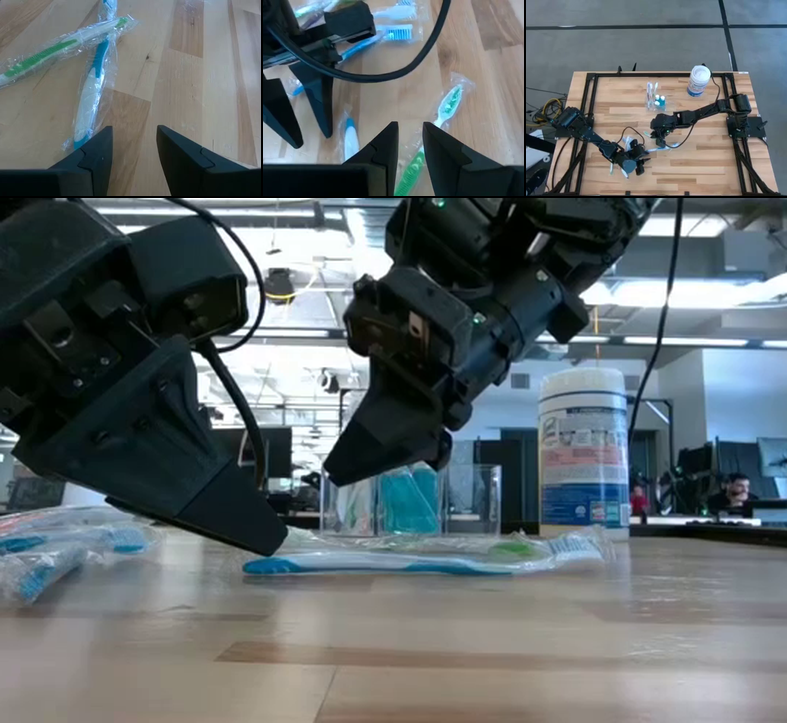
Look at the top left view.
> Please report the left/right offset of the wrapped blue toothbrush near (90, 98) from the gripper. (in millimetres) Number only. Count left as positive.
33
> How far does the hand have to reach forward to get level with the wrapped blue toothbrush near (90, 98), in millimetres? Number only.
26
